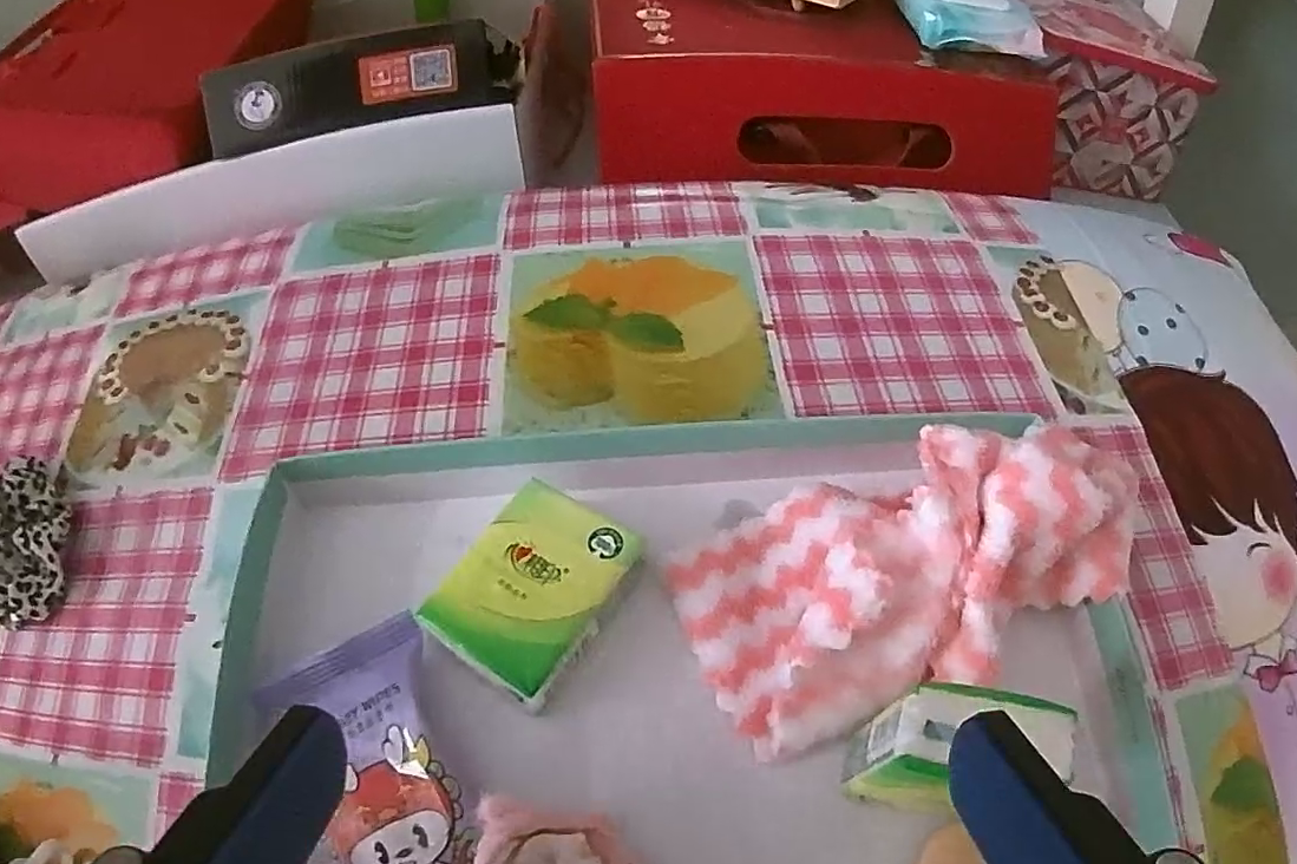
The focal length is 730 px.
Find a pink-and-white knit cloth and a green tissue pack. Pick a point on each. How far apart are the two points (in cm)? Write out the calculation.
Pink-and-white knit cloth: pixel (877, 577), depth ≈ 20.3 cm
Green tissue pack: pixel (529, 595), depth ≈ 21.7 cm
Offset across the image ≈ 10.3 cm
Depth offset = 21.7 − 20.3 = 1.4 cm
Total distance = √(offset across the image² + depth offset²) = √(10.3² + 1.4²) = 10.4 cm
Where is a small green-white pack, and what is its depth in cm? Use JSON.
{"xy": [912, 748], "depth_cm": 15.0}
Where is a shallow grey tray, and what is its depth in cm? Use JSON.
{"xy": [251, 613], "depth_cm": 22.0}
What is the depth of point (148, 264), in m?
0.358
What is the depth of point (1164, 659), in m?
0.218
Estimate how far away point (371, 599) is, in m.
0.244
